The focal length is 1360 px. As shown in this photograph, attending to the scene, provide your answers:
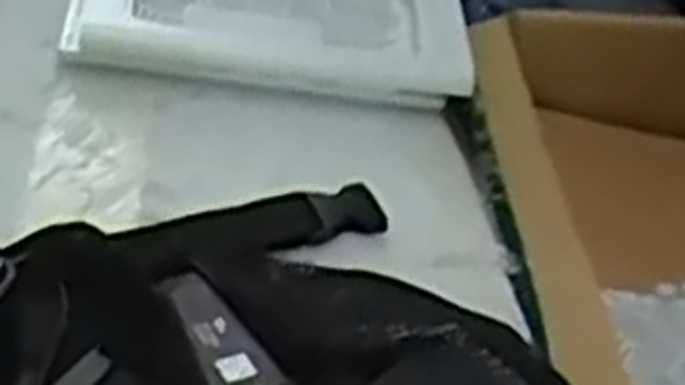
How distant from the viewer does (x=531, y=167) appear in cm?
80.1

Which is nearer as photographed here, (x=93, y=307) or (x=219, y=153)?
(x=93, y=307)

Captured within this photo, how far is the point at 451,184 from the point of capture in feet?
2.249

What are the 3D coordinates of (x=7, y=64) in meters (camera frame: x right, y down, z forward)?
(-0.175, -0.067, 0.699)

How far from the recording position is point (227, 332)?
1.500 ft

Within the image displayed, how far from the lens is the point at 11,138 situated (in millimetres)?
656

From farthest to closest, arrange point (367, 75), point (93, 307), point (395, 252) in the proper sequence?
point (367, 75), point (395, 252), point (93, 307)

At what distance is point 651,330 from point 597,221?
479mm

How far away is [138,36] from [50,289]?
0.707 feet

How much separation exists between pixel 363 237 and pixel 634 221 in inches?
25.53

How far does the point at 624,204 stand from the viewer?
1.205m

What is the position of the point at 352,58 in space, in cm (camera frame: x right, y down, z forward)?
(0.6, -7.4, 75.8)

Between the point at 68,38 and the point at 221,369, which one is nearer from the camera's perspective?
the point at 221,369

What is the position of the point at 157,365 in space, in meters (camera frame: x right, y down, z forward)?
(-0.064, 0.060, 0.471)

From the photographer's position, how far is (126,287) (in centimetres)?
50.3

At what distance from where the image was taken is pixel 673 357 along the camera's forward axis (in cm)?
77.4

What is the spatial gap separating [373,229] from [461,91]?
0.438 feet

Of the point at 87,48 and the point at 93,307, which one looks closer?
the point at 93,307

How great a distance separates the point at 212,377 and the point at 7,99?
0.949 ft

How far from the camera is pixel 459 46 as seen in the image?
0.751m

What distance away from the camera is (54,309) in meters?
0.522

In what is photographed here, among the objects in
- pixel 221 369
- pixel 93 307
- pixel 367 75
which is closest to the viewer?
pixel 221 369

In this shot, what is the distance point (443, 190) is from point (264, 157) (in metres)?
0.089
